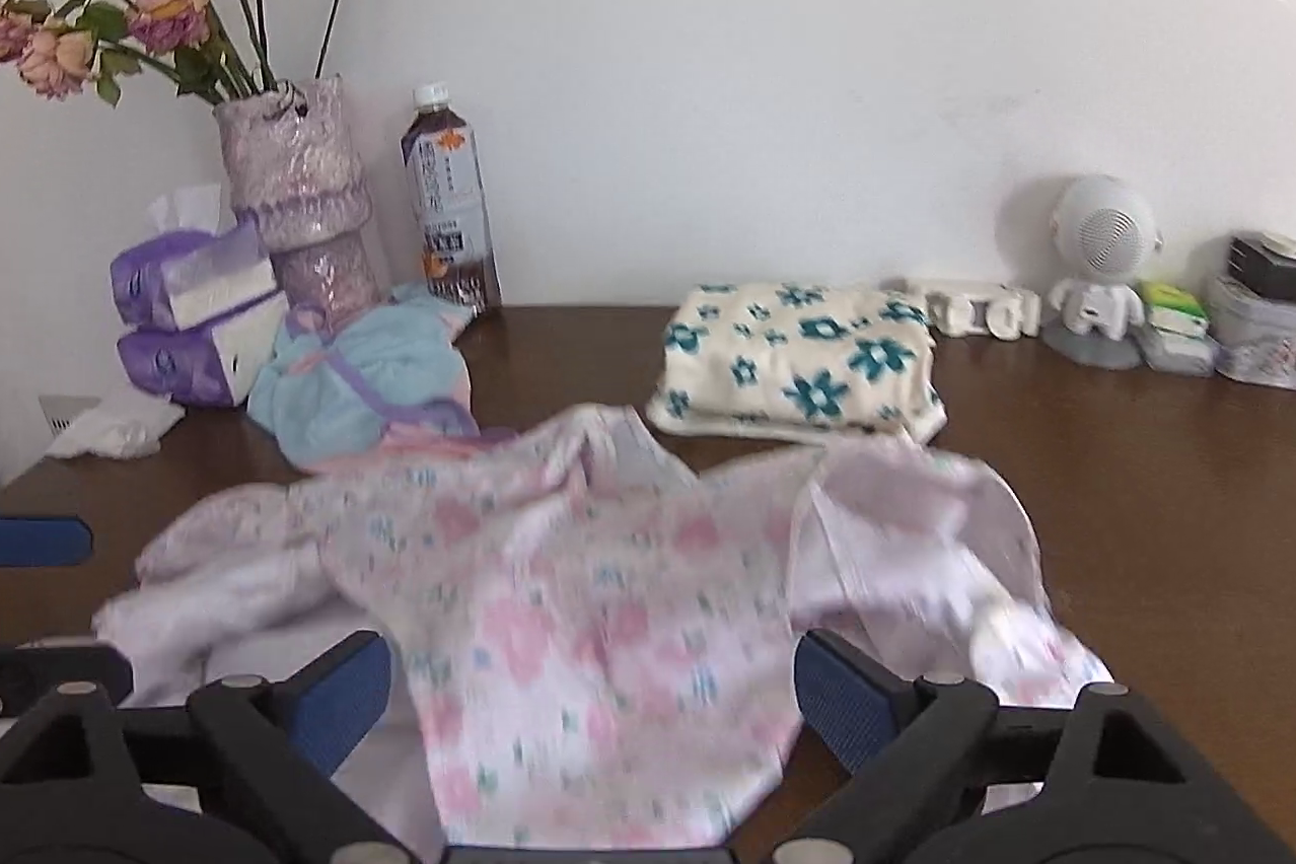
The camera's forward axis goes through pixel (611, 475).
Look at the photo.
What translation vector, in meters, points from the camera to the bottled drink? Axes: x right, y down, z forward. [-0.123, -0.210, 0.610]
